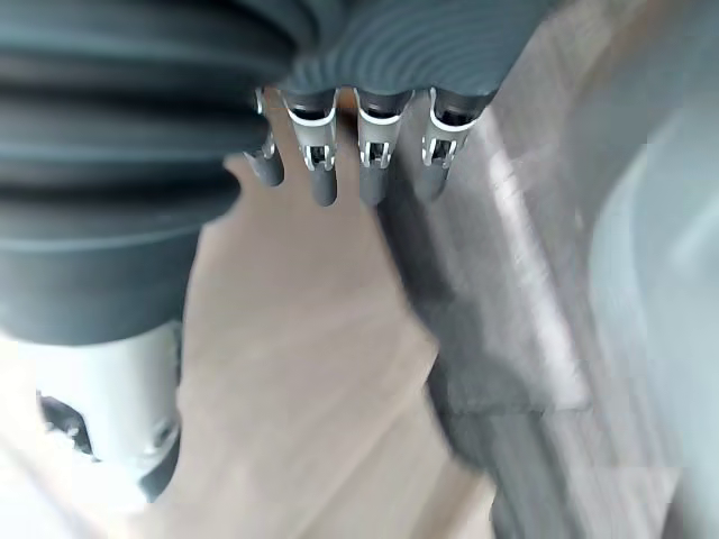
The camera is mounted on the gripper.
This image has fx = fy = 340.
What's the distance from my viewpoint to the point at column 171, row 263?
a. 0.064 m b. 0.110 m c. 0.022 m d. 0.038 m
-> a
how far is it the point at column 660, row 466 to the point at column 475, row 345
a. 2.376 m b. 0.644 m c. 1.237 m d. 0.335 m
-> d
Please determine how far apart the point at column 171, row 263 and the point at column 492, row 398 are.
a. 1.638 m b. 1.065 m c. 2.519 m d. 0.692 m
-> d
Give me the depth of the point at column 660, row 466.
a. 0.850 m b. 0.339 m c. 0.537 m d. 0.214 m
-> c
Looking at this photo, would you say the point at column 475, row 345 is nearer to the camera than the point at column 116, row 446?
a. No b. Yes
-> a
